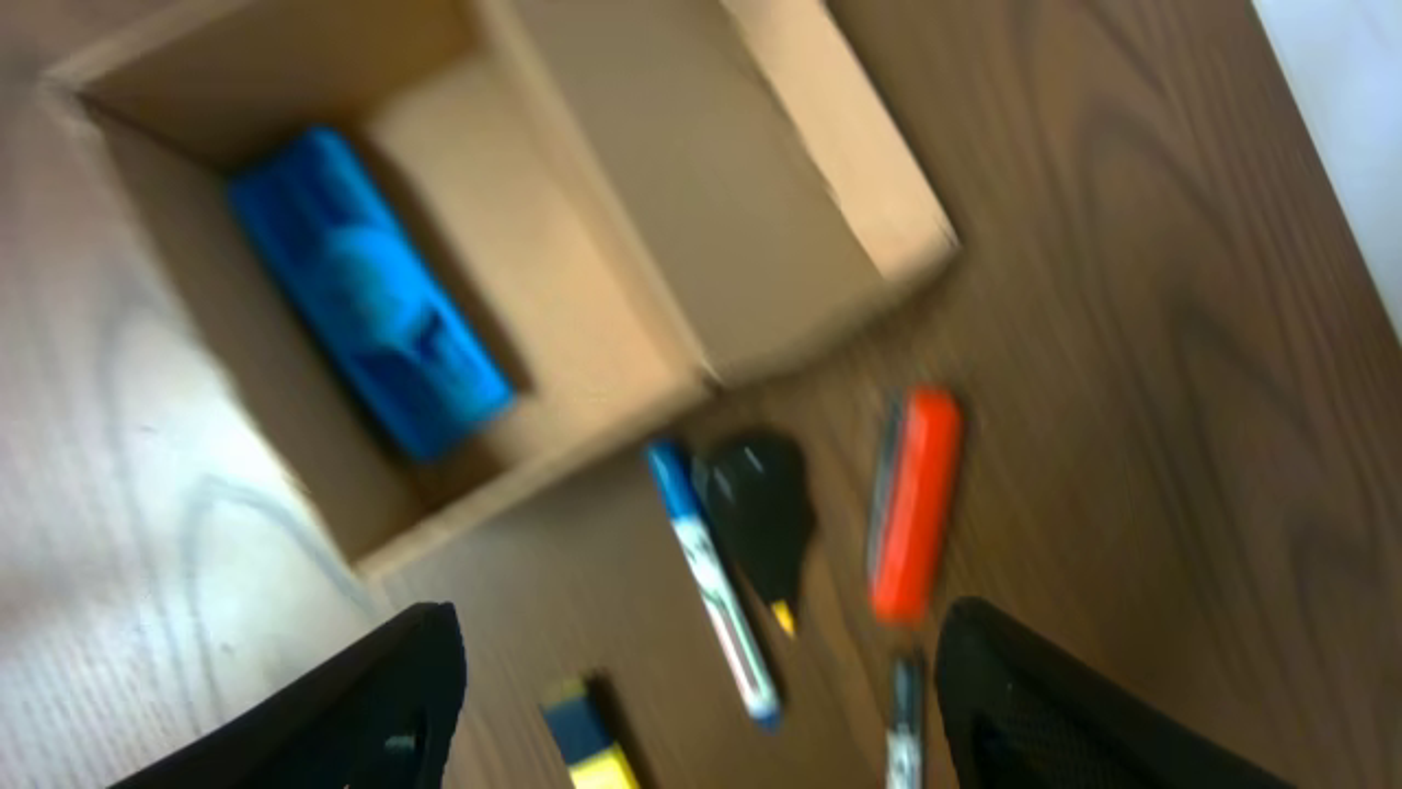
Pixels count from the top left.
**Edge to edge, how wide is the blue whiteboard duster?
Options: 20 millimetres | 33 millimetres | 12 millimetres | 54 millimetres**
54 millimetres

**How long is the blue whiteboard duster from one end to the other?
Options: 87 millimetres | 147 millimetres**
147 millimetres

